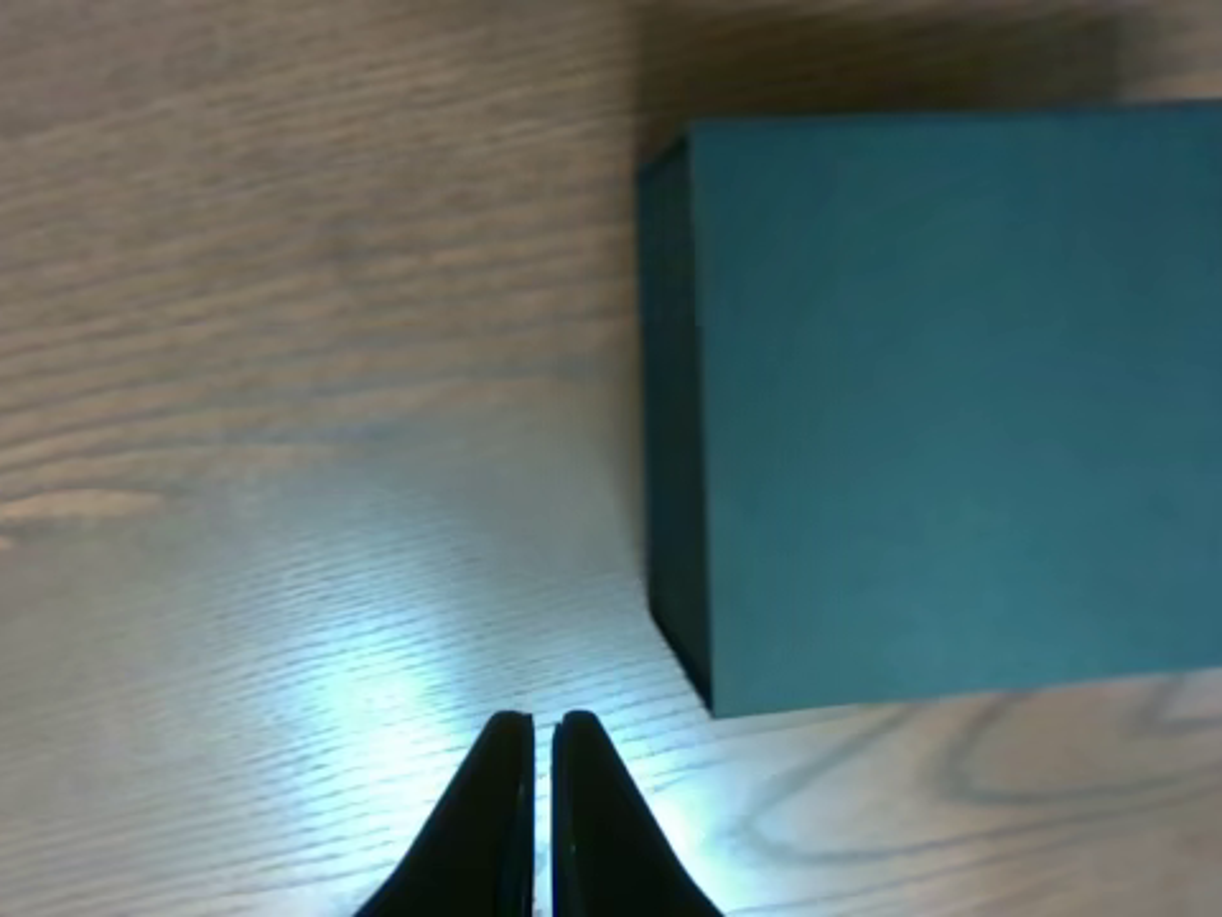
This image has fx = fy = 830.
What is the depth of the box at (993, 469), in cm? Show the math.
Real span ≈ 18.1 cm
Opposite edges: (980, 115), (1002, 688)
Span in pixels = √((1002 − 980)² + (688 − 115)²) = 573 px
Depth = focal length × real span / span in pixels = 830 × 18.1 / 573 = 26.2 cm
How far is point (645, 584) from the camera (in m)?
0.345
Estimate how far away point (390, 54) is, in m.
0.302
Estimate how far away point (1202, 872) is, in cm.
39.4
